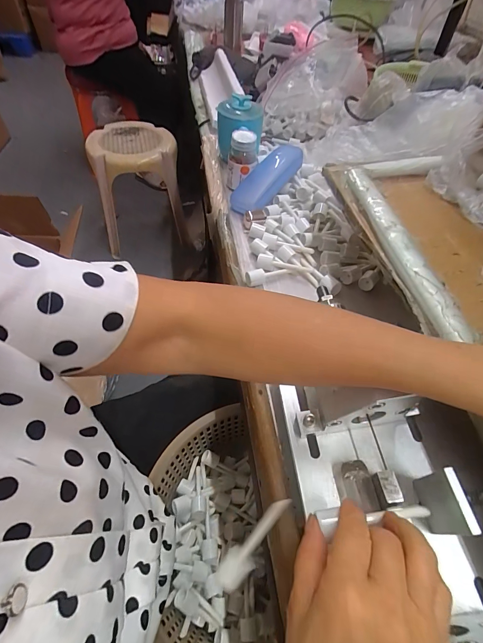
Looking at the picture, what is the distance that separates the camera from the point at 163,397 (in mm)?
491

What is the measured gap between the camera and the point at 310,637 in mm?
150

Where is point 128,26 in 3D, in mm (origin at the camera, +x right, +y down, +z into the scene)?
(-570, -1486, 1631)

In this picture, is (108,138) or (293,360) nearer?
(293,360)

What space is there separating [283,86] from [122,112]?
2029mm

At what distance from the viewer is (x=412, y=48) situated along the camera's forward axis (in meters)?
1.106

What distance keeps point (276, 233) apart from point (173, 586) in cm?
48.3

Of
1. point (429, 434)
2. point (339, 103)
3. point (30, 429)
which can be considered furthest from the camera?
point (339, 103)

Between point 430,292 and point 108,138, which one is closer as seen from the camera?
point 430,292

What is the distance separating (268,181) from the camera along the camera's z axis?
1.685ft

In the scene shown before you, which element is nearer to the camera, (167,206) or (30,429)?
(30,429)

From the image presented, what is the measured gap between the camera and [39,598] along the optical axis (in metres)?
0.145

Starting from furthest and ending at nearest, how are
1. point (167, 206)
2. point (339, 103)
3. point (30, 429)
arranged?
1. point (167, 206)
2. point (339, 103)
3. point (30, 429)

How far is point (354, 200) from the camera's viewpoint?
372 mm

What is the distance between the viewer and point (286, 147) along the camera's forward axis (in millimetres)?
555

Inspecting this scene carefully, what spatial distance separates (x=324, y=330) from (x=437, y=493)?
0.489ft

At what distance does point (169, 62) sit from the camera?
2.257 meters

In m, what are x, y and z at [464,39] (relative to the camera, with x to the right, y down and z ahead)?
(0.827, -1.048, 1.193)

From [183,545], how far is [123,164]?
4.043ft

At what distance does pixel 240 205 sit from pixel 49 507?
0.443 m

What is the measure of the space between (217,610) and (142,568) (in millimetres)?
220

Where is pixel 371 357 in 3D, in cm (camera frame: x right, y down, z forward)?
(7.8, 2.2, 19.2)

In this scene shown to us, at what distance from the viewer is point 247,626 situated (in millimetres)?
388
